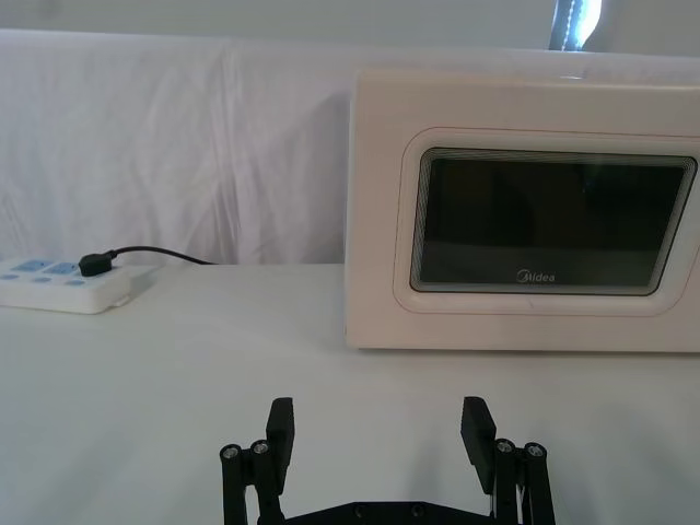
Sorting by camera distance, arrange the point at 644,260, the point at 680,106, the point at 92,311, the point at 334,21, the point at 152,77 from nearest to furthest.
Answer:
the point at 680,106 → the point at 644,260 → the point at 92,311 → the point at 152,77 → the point at 334,21

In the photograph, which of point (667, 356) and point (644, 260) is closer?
point (644, 260)

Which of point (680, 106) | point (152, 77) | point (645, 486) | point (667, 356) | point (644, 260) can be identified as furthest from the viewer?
point (152, 77)

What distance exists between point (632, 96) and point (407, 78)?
0.171m

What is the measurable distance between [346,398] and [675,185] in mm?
326

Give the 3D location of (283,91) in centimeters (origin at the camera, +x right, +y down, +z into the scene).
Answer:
(-9.9, -24.2, 61.0)

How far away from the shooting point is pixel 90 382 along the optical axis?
1.202 ft

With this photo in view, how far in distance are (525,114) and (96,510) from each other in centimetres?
38.8

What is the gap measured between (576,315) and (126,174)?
60.8 centimetres

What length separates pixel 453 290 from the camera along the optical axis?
1.270 feet

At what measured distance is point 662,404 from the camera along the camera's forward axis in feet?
1.172

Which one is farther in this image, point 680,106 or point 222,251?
point 222,251

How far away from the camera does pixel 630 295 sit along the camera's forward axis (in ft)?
1.304

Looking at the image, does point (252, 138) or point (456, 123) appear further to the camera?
point (252, 138)

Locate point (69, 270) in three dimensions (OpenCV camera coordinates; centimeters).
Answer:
(-33.7, 1.0, 50.8)

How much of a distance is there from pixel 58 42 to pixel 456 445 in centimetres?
67.6

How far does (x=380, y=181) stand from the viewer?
0.341m

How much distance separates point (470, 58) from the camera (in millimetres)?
620

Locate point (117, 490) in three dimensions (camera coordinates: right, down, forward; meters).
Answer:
(-0.147, 0.142, 0.266)

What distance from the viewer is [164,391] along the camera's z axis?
0.358m

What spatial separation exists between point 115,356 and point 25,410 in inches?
3.25

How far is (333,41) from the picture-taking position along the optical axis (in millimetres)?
787

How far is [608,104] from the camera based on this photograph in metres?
0.324
